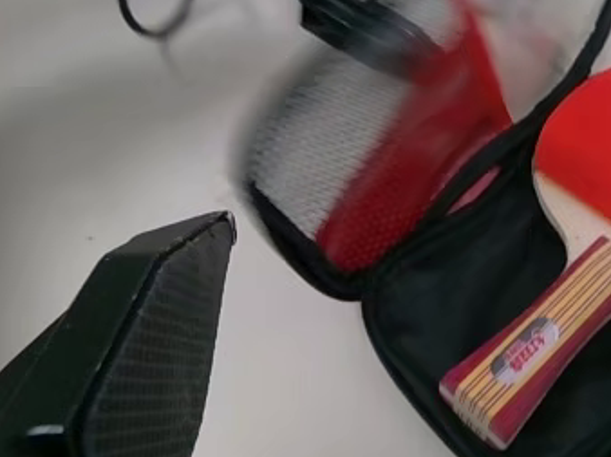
[request] Is the point at (602, 429) more distant from the camera than 0.2 m?
[reply] yes
[request] Tell me if the point at (351, 382) is nearer to the camera than 0.2 m.
[reply] no
[request] At what distance from the camera does the point at (416, 306) appear, in metres? Number only.
[reply] 0.293
[request] Which sits in front relative to the camera, the point at (0, 259) or the point at (64, 380)?
[reply] point at (64, 380)
[request] How far back from the lens is the point at (463, 226), in metres? Number only.
[reply] 0.310
[request] distance from the point at (463, 226) to the point at (606, 197), in metres? Number only.
[reply] 0.064
[request] Tell me how far into the scene the point at (606, 197) sits, measured from the camera. Measure in metres. Number only.
[reply] 0.299
